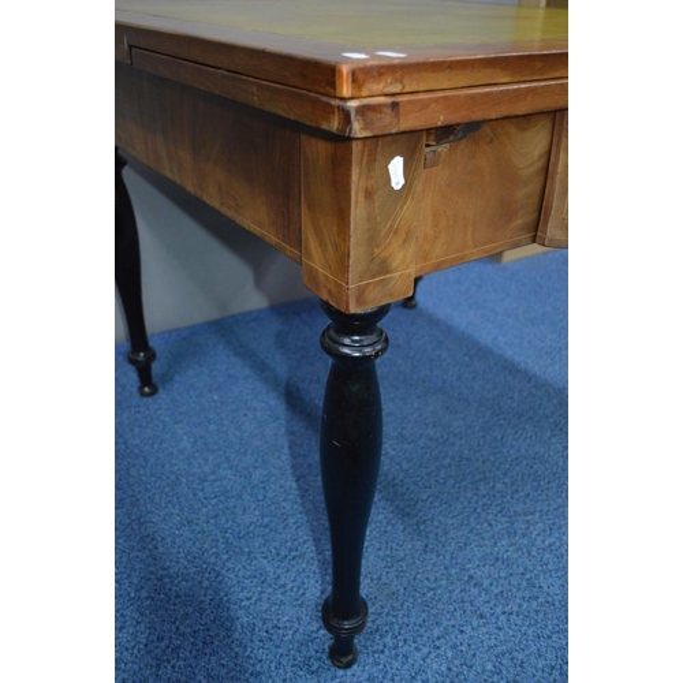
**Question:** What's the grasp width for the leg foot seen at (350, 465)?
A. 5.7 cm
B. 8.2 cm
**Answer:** B.

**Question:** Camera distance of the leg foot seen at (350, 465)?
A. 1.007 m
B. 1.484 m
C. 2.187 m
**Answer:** B.

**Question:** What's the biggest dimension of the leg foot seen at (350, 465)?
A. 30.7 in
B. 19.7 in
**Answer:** B.

